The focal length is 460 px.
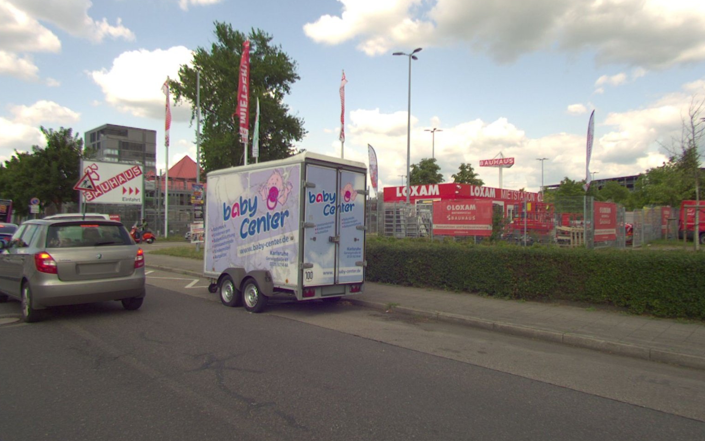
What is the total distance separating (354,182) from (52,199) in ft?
143

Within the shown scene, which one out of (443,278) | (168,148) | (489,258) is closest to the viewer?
(489,258)

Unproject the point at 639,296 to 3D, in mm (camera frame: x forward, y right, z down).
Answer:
(7446, 4602, 1188)

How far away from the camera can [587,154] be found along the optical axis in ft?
62.7

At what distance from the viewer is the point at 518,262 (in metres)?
8.80

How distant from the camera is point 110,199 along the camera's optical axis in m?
32.4

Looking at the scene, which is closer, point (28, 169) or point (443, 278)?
point (443, 278)

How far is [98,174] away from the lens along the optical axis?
104 ft

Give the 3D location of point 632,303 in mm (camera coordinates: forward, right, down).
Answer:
(7590, 4579, 1309)

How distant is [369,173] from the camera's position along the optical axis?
28.1 ft

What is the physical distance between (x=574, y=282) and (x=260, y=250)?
221 inches

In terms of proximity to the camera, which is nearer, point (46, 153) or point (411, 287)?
point (411, 287)

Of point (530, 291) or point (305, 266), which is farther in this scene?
point (530, 291)

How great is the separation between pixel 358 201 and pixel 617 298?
4.64 meters

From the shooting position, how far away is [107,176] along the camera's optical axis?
32204 millimetres

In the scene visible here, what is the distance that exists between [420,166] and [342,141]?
9.99 m

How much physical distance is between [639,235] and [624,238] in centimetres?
99

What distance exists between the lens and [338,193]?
7.88 m

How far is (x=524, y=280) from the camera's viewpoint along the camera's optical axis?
872 cm

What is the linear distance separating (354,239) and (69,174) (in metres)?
43.0

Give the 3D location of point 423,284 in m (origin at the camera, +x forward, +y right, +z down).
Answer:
(10.49, 1.62, 1.41)

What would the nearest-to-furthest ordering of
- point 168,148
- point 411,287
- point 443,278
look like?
1. point 443,278
2. point 411,287
3. point 168,148

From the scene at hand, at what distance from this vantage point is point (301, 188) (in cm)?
738
